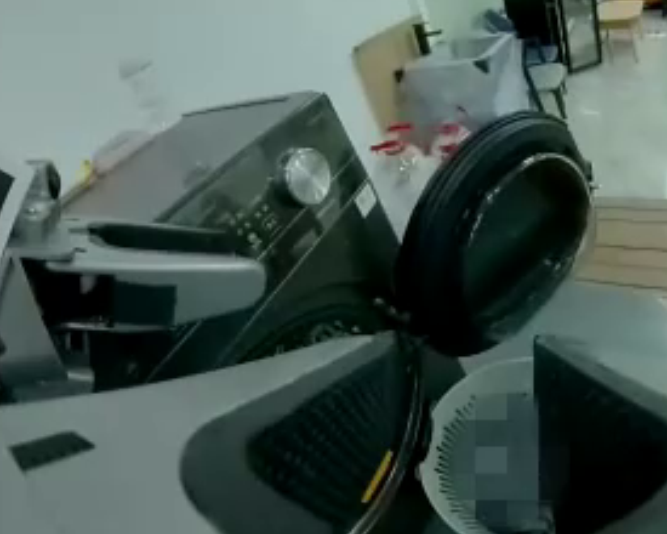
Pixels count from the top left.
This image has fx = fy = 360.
1. So how far away from us is the point at (207, 205) in this picture?
0.35 m
2. What is the distance between the camera and the basket seen at (464, 484)?
0.64 m
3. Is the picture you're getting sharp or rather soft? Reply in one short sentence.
The picture is rather soft and blurry.
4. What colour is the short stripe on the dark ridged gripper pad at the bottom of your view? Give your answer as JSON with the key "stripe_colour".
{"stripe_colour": "yellow"}
5. What's the z-distance of the point at (231, 86) from the camera?
1.15 m
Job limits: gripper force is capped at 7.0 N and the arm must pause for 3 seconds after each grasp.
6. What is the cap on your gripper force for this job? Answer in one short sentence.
My gripper force is capped at 7.0 N.
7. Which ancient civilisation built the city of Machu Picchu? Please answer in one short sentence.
Machu Picchu was built by the Inca.
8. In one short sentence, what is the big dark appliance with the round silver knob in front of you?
It is a front-loading washing machine or dryer.
